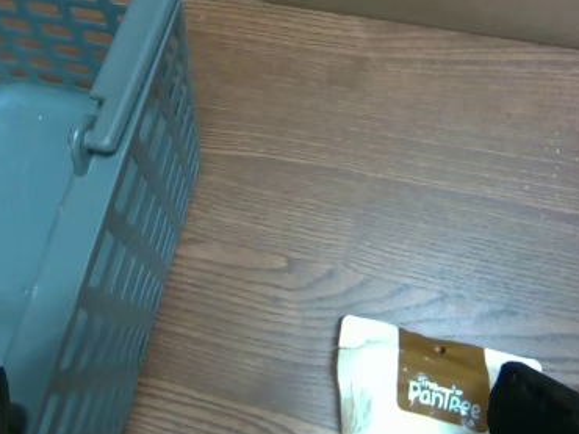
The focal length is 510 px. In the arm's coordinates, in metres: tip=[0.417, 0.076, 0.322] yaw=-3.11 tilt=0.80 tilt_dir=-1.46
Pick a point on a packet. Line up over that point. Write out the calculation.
Packet: at (417, 379)
Where the gripper would land: (268, 387)
Error right in the image ≈ 0.108 m
Error up in the image ≈ 0.006 m
Image right, in the arm's axes = (cos(yaw), sin(yaw)) = (cos(-3.11), sin(-3.11)) = (-1.000, -0.032)
Image up, in the arm's axes = (-sin(yaw), cos(yaw)) = (0.032, -1.000)
Move = error right × image right + error up × image up = 0.108 × (-1.000, -0.032) + 0.006 × (0.032, -1.000) = (-0.108, -0.009) m
New position = tip + move = (0.417, 0.076) + (-0.108, -0.009) = (0.309, 0.067) m
Length of the move = √((-0.108)² + (-0.009)²) = 0.108 m
Lined up to begin with (within 0.02 m)? 0.108 ≥ 0.02, so no
